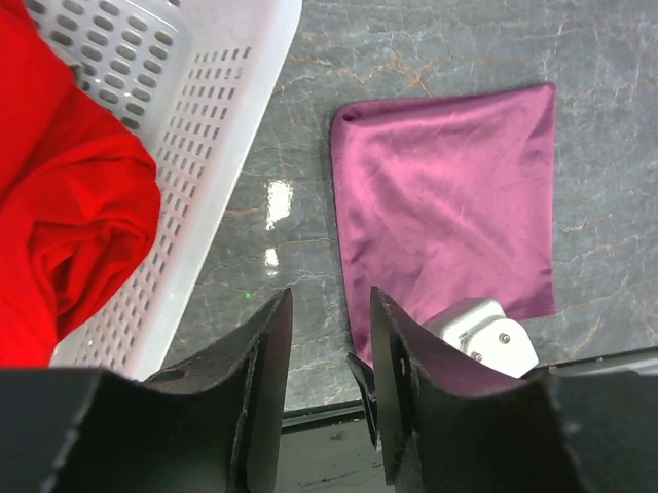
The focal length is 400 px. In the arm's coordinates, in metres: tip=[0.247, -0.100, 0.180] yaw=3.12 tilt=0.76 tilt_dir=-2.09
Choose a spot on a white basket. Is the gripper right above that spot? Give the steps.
White basket: at (206, 123)
Spot straight below the gripper: (238, 225)
Offset right in the image ≈ -0.027 m
Offset up in the image ≈ 0.068 m
Image right, in the arm's axes = (cos(yaw), sin(yaw)) = (cos(3.12), sin(3.12)) = (-1.000, 0.022)
Image up, in the arm's axes = (-sin(yaw), cos(yaw)) = (-0.022, -1.000)
Move = offset right * image right + offset up * image up = -0.027 * (-1.000, 0.022) + 0.068 * (-0.022, -1.000) = (0.026, -0.069) m
Goal = tip + move = (0.247, -0.100) + (0.026, -0.069) = (0.273, -0.169) m
Distance to move = sqrt(0.026^2 + (-0.069)^2) = 0.074 m
Lined up (within 0.02 m)? 0.074 >= 0.02, so no
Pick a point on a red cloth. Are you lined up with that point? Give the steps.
Red cloth: at (72, 205)
Spot straight below the gripper: (238, 225)
Offset right in the image ≈ -0.092 m
Offset up in the image ≈ 0.030 m
Image right, in the arm's axes = (cos(yaw), sin(yaw)) = (cos(3.12), sin(3.12)) = (-1.000, 0.022)
Image up, in the arm's axes = (-sin(yaw), cos(yaw)) = (-0.022, -1.000)
Move = offset right * image right + offset up * image up = -0.092 * (-1.000, 0.022) + 0.030 * (-0.022, -1.000) = (0.091, -0.032) m
Goal = tip + move = (0.247, -0.100) + (0.091, -0.032) = (0.338, -0.132) m
Distance to move = sqrt(0.091^2 + (-0.032)^2) = 0.096 m
Lined up (within 0.02 m)? 0.096 >= 0.02, so no
